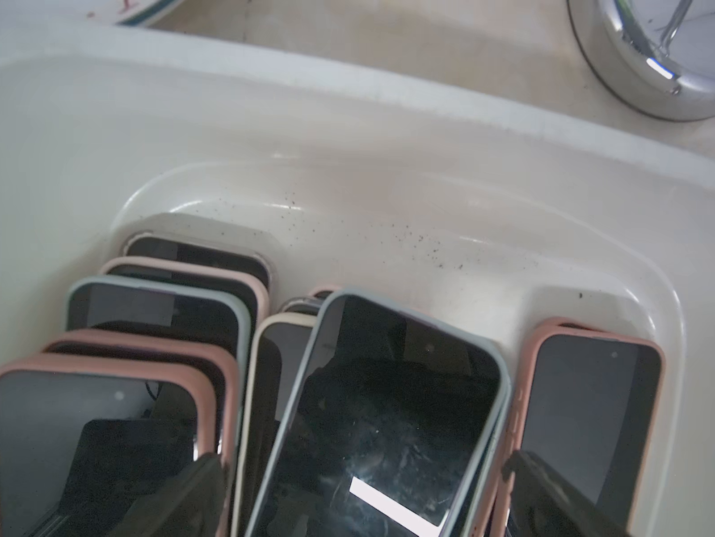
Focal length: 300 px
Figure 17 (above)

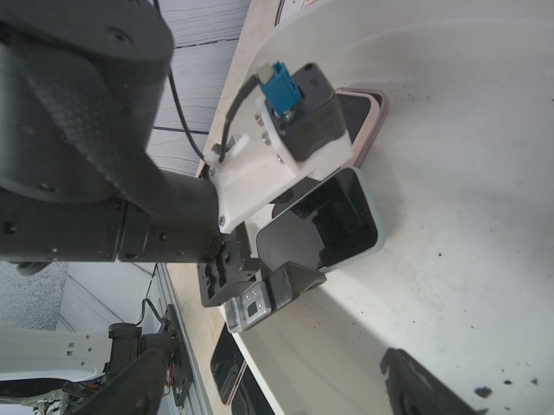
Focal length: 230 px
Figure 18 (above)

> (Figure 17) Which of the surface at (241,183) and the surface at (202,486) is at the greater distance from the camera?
surface at (241,183)
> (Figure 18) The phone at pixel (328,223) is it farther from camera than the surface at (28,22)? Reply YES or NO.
YES
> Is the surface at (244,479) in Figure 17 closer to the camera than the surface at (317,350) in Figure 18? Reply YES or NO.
YES
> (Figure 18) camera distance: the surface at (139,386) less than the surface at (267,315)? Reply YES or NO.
YES
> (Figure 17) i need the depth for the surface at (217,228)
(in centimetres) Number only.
16.2
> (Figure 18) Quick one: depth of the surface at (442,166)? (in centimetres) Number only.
17.7
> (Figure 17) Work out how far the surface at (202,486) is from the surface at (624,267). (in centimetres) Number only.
22.3
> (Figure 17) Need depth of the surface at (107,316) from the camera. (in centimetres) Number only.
13.1
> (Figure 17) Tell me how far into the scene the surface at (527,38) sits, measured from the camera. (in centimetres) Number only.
16.8
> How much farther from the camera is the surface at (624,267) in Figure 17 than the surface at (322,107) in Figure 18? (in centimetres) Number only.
6.0
